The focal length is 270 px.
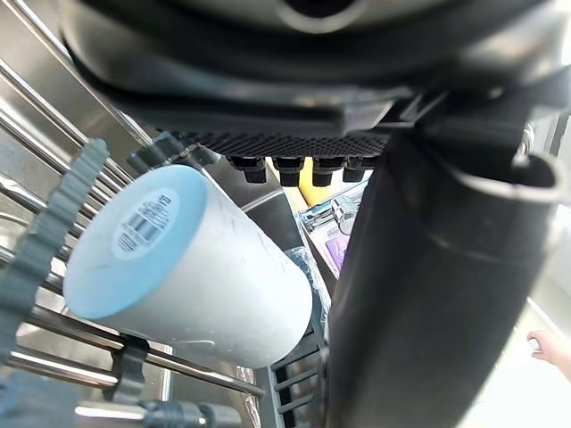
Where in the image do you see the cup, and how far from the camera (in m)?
(202, 273), 0.106 m

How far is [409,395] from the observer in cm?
6.0

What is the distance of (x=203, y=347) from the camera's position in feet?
0.414

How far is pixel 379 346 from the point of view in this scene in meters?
0.060

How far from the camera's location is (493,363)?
52 millimetres

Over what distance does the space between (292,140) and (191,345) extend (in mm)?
105

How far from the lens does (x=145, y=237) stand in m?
0.110

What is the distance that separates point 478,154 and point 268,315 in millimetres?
114

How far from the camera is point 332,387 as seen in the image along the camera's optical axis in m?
0.076

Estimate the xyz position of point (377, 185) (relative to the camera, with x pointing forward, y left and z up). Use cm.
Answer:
(6.0, -1.8, 1.0)

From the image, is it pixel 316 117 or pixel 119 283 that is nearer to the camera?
pixel 316 117

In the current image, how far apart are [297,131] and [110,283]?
3.81 inches

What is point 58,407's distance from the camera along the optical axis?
0.256 ft

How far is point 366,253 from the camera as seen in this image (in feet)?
0.205

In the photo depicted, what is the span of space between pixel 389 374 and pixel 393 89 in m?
0.061

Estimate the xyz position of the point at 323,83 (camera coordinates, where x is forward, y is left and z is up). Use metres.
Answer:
(0.048, -0.005, 0.026)

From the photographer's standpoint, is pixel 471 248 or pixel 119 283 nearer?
pixel 471 248
